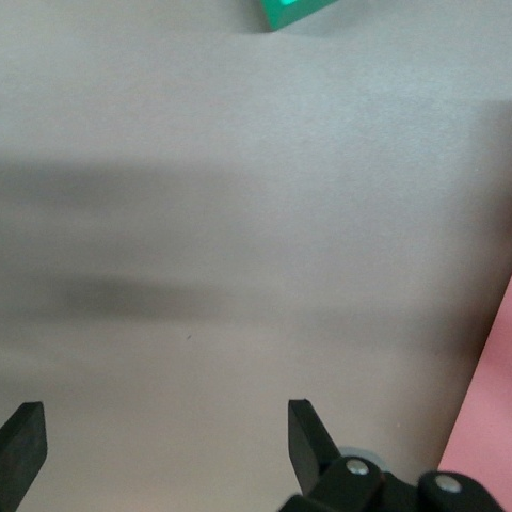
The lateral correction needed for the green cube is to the right.
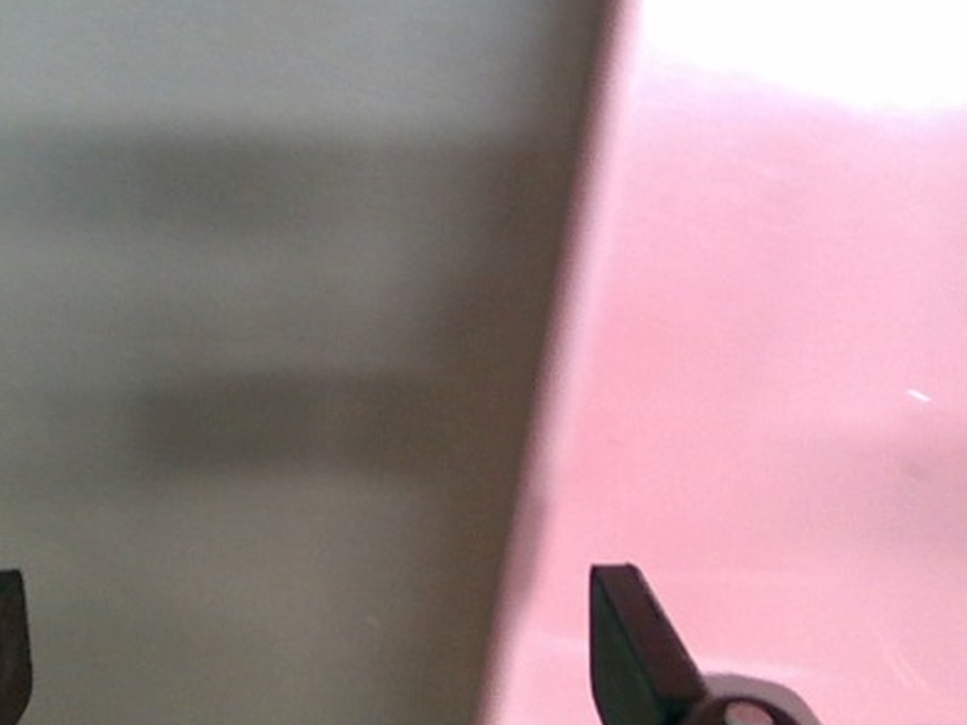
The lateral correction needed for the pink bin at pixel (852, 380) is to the right.
